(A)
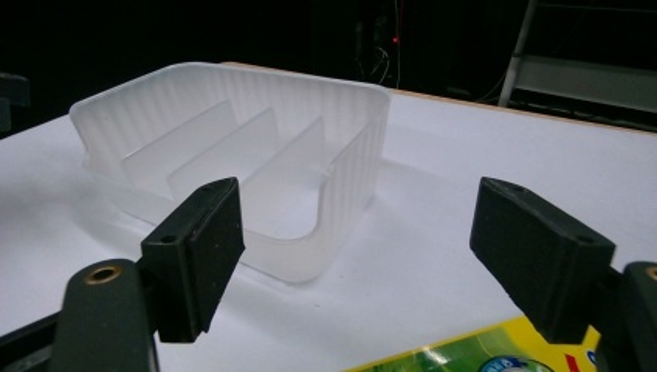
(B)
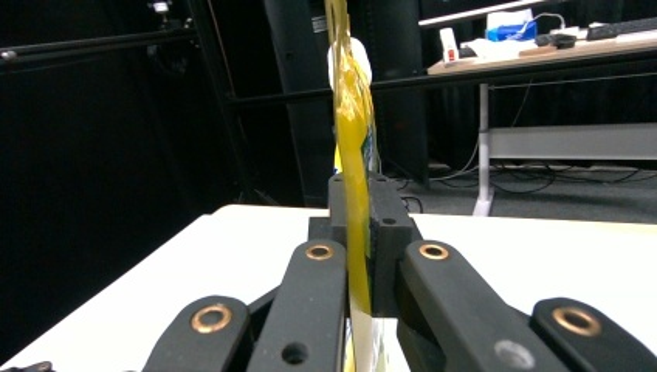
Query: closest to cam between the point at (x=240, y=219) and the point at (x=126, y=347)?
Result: The point at (x=126, y=347).
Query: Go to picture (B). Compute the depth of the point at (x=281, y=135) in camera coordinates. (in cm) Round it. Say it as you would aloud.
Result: One hundred fifty-five centimetres.
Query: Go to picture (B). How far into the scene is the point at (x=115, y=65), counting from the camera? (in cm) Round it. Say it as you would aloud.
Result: One hundred twelve centimetres.
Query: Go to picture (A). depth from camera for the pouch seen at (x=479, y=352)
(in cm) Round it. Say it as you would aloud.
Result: Sixteen centimetres.
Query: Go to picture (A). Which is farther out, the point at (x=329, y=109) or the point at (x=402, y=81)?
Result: The point at (x=402, y=81).
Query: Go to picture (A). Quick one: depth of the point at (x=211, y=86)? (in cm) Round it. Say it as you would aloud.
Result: Thirty-two centimetres.
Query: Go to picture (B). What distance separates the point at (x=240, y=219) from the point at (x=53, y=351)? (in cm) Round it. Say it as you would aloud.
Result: Thirty-one centimetres.
